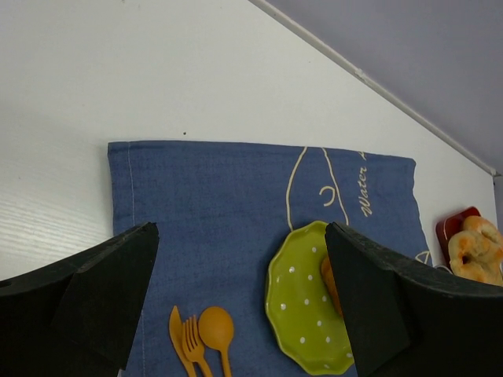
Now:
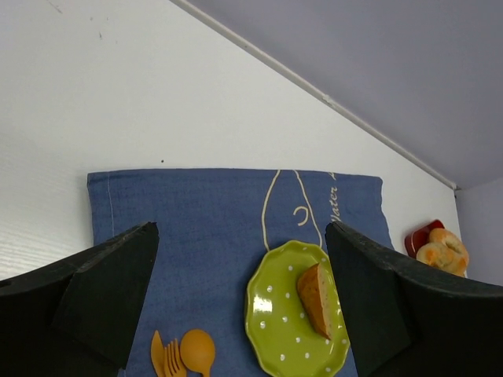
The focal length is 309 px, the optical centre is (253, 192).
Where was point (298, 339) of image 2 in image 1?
[319, 323]
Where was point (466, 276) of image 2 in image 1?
[501, 268]
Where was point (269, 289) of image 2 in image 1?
[291, 270]
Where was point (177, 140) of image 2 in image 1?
[200, 112]
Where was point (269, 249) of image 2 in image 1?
[292, 229]
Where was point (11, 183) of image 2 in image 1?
[32, 150]
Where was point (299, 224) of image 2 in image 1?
[324, 204]
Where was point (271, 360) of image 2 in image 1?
[290, 343]
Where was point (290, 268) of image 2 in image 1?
[314, 249]
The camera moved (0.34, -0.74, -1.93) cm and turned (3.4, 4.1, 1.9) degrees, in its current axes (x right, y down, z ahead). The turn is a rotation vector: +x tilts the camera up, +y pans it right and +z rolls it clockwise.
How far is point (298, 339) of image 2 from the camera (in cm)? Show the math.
Match in image 1: (319, 323)
Lens distortion: small
With the camera's turn undone = (319, 323) rotated by (-3.4, -4.1, -1.9) degrees = (302, 341)
Shift in x = 302 − 298 = 4 px, too small to triangulate
Depth by eye ≈ 41.8 cm
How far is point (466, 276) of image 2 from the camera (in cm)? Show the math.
Match in image 1: (501, 268)
Lens distortion: small
With the camera's turn undone = (501, 268) rotated by (-3.4, -4.1, -1.9) degrees = (472, 276)
Shift in x = 472 − 466 = 6 px, too small to triangulate
Depth by eye ≈ 81.1 cm
